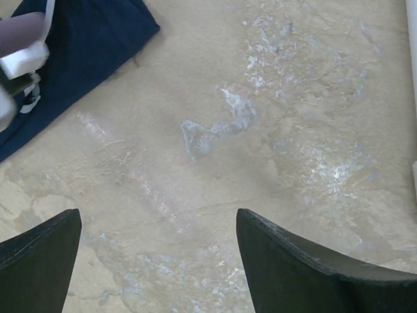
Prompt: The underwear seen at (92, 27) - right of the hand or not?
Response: no

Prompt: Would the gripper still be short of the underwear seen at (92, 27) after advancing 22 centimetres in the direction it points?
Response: no

